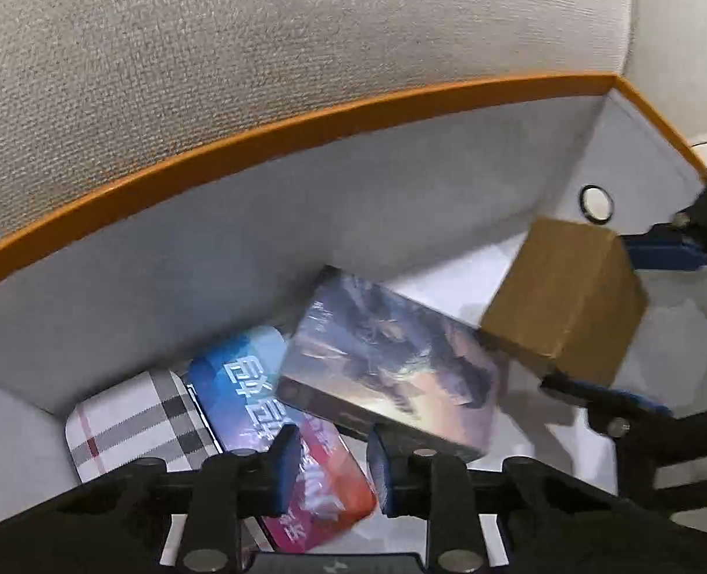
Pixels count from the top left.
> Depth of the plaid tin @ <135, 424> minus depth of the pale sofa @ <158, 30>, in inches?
about 1 in
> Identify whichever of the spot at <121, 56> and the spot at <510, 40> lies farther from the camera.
the spot at <510, 40>
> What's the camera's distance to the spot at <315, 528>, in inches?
about 6 in
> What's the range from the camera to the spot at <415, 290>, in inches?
about 9 in
